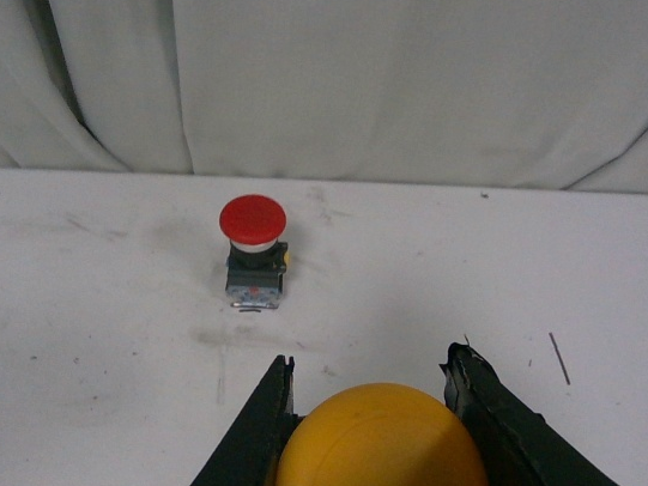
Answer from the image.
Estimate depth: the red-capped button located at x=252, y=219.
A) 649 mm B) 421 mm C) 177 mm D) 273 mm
D
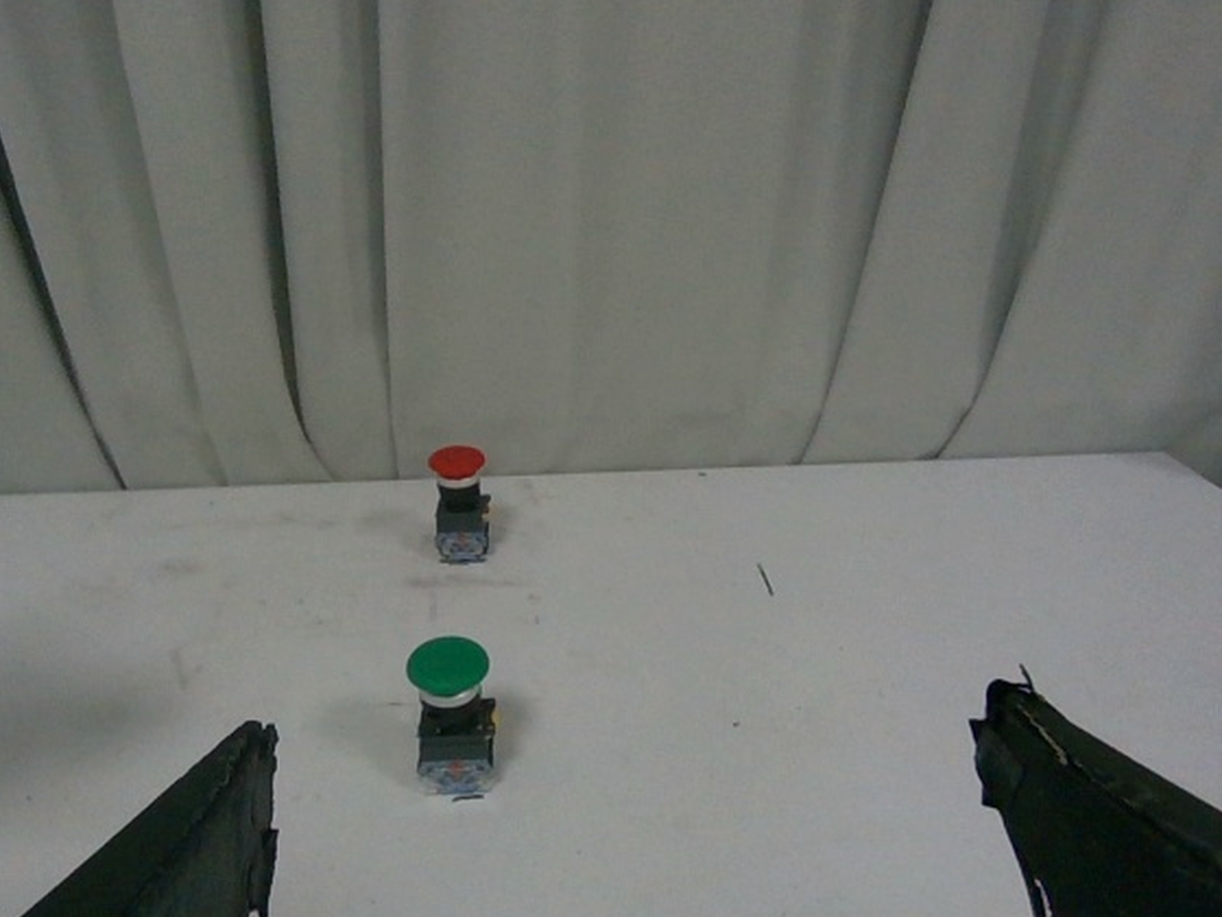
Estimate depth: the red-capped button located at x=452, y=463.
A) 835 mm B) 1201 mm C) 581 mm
C
